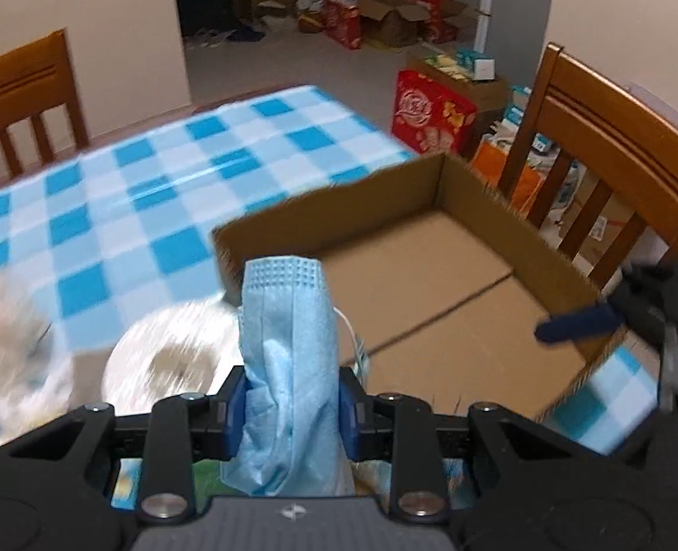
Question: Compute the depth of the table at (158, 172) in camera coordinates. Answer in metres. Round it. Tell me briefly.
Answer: The z-distance from the camera to the table at (158, 172) is 0.51 metres.

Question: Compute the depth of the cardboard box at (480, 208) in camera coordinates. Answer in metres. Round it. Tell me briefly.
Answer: The z-distance from the camera to the cardboard box at (480, 208) is 0.41 metres.

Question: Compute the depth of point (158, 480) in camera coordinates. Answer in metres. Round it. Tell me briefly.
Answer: The z-distance from the camera to point (158, 480) is 0.06 metres.

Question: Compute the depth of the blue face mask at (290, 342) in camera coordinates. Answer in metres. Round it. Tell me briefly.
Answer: The z-distance from the camera to the blue face mask at (290, 342) is 0.13 metres.

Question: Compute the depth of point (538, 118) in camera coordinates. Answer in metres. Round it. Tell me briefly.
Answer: The z-distance from the camera to point (538, 118) is 0.66 metres.

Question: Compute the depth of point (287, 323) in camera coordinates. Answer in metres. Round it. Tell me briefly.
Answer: The z-distance from the camera to point (287, 323) is 0.14 metres.

